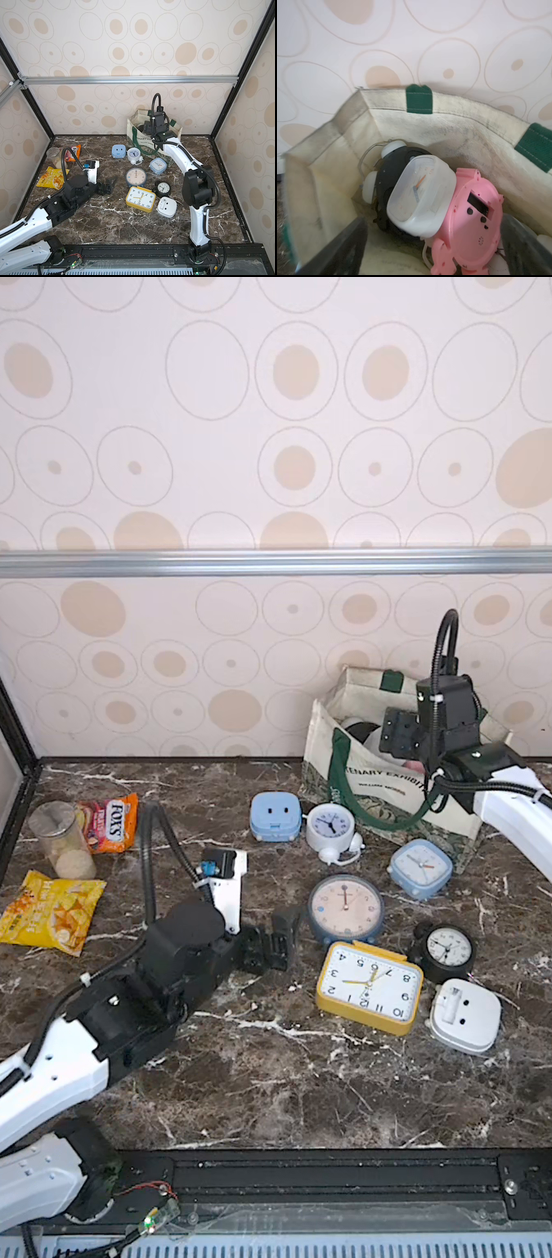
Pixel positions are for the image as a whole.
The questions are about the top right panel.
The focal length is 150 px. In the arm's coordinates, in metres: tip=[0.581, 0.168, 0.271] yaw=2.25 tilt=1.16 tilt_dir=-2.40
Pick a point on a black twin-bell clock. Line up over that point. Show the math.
Black twin-bell clock: pixel (389, 171)
Spot straight below the gripper: (444, 245)
Error right in the image ~ -0.086 m
Error up in the image ~ 0.095 m
Image right, in the arm's axes = (cos(yaw), sin(yaw)) = (cos(2.25), sin(2.25)) = (-0.628, 0.778)
Image up, in the arm's axes = (-sin(yaw), cos(yaw)) = (-0.778, -0.628)
Move = error right * image right + error up * image up = -0.086 * (-0.628, 0.778) + 0.095 * (-0.778, -0.628) = (-0.020, -0.127) m
Goal = tip + move = (0.581, 0.168) + (-0.020, -0.127) = (0.561, 0.041) m
Distance to move = sqrt((-0.020)**2 + (-0.127)**2) = 0.129 m
Lined up before moving (within 0.02 m)? 0.129 >= 0.02, so no
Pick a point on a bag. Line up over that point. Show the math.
Bag: pixel (451, 124)
Spot straight below the gripper: (444, 245)
Error right in the image ~ 0.018 m
Error up in the image ~ 0.143 m
Image right, in the arm's axes = (cos(yaw), sin(yaw)) = (cos(2.25), sin(2.25)) = (-0.628, 0.778)
Image up, in the arm's axes = (-sin(yaw), cos(yaw)) = (-0.778, -0.628)
Move = error right * image right + error up * image up = 0.018 * (-0.628, 0.778) + 0.143 * (-0.778, -0.628) = (-0.123, -0.076) m
Goal = tip + move = (0.581, 0.168) + (-0.123, -0.076) = (0.458, 0.092) m
Distance to move = sqrt((-0.123)**2 + (-0.076)**2) = 0.145 m
Lined up before moving (within 0.02 m)? 0.145 >= 0.02, so no
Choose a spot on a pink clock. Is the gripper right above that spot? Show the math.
Pink clock: pixel (473, 214)
Spot straight below the gripper: (444, 245)
Error right in the image ~ 0.038 m
Error up in the image ~ 0.036 m
Image right, in the arm's axes = (cos(yaw), sin(yaw)) = (cos(2.25), sin(2.25)) = (-0.628, 0.778)
Image up, in the arm's axes = (-sin(yaw), cos(yaw)) = (-0.778, -0.628)
Move = error right * image right + error up * image up = 0.038 * (-0.628, 0.778) + 0.036 * (-0.778, -0.628) = (-0.052, 0.007) m
Goal = tip + move = (0.581, 0.168) + (-0.052, 0.007) = (0.529, 0.175) m
Distance to move = sqrt((-0.052)**2 + 0.007**2) = 0.052 m
Lined up (within 0.02 m)? 0.052 >= 0.02, so no
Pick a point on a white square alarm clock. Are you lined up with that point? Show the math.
White square alarm clock: pixel (420, 193)
Spot straight below the gripper: (444, 245)
Error right in the image ~ -0.025 m
Error up in the image ~ 0.047 m
Image right, in the arm's axes = (cos(yaw), sin(yaw)) = (cos(2.25), sin(2.25)) = (-0.628, 0.778)
Image up, in the arm's axes = (-sin(yaw), cos(yaw)) = (-0.778, -0.628)
Move = error right * image right + error up * image up = -0.025 * (-0.628, 0.778) + 0.047 * (-0.778, -0.628) = (-0.021, -0.049) m
Goal = tip + move = (0.581, 0.168) + (-0.021, -0.049) = (0.560, 0.119) m
Distance to move = sqrt((-0.021)**2 + (-0.049)**2) = 0.053 m
Lined up (within 0.02 m)? 0.053 >= 0.02, so no
